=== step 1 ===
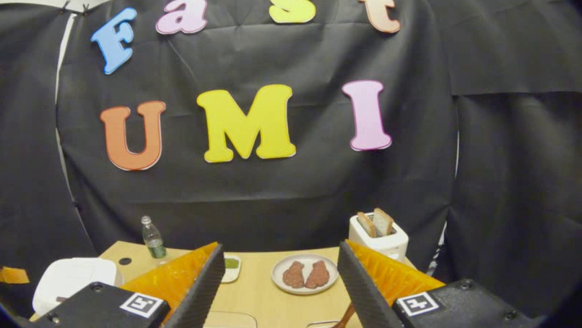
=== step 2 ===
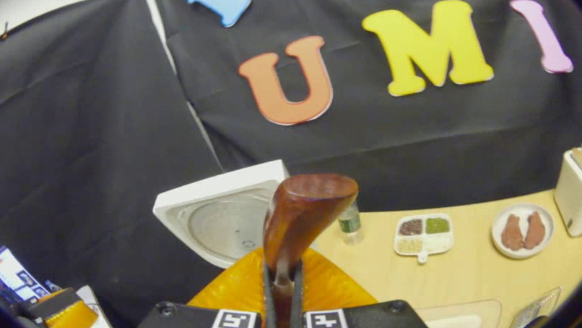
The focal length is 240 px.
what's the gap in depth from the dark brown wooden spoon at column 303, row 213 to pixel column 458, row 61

About 410 mm.

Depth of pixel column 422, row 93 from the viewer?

About 600 mm.

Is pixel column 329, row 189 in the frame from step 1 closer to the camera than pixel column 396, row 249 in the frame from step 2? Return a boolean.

False

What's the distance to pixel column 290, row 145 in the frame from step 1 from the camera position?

About 873 mm.

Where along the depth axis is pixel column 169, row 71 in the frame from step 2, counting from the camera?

About 713 mm.

